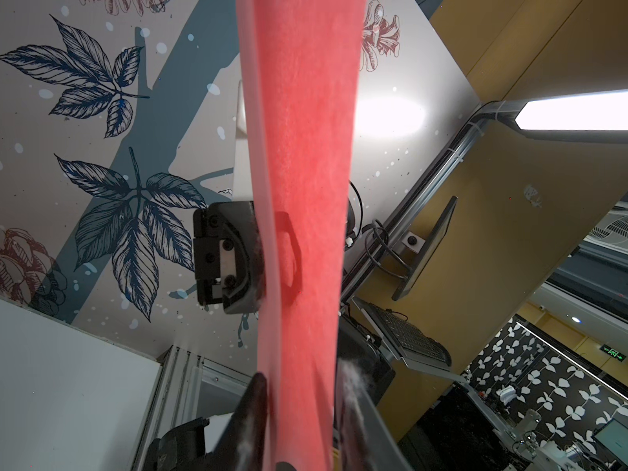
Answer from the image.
* **distance from camera to point x=542, y=165:** 85 cm
* **sensor-to-point x=221, y=287 distance:** 17 cm
* **less depth (point x=442, y=298 vs point x=120, y=305):** point x=120, y=305
* **point x=385, y=284 to point x=542, y=165 dist:** 60 cm
* **point x=486, y=123 vs point x=541, y=161 farther:** point x=541, y=161
* **point x=385, y=284 distance to camera:** 82 cm
* **distance point x=442, y=298 to point x=486, y=123:** 53 cm
